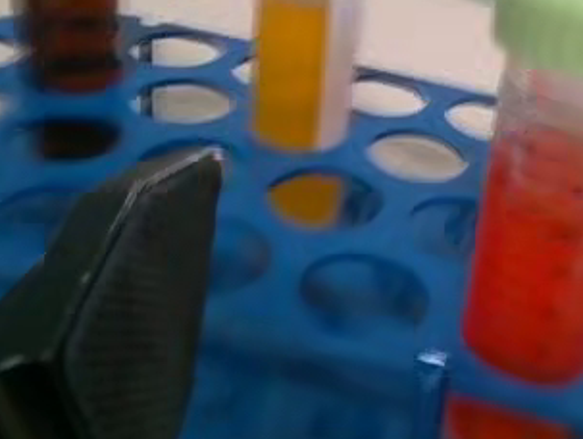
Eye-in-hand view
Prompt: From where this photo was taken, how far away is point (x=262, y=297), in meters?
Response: 0.158 meters

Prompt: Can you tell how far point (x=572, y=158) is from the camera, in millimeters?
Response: 119 millimeters

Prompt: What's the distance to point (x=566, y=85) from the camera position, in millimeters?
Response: 113 millimeters

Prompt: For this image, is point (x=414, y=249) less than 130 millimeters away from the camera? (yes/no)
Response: no

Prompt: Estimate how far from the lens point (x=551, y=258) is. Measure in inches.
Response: 5.1 inches

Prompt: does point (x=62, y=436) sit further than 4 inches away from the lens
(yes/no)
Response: no

